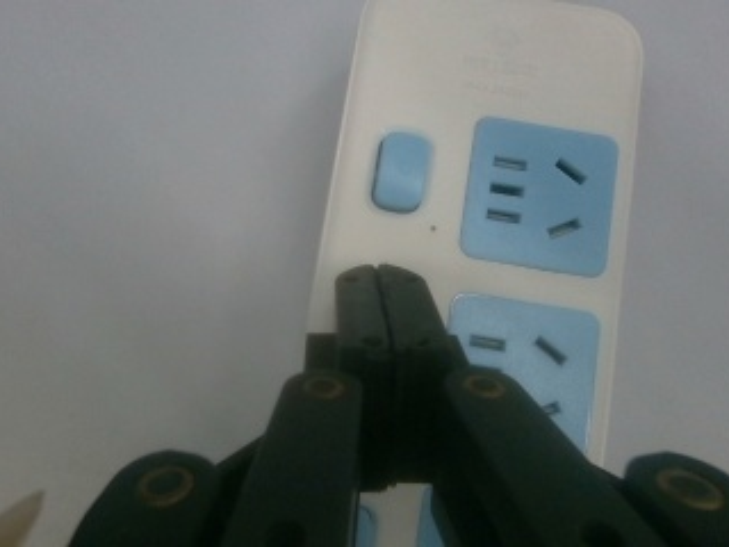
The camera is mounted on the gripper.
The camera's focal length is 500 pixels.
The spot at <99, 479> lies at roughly 13.4 cm from the camera.
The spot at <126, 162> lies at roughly 14.3 cm from the camera.
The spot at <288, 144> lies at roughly 14.7 cm from the camera.
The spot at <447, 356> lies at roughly 7.7 cm from the camera.
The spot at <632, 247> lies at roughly 15.1 cm from the camera.
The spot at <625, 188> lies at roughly 12.1 cm from the camera.
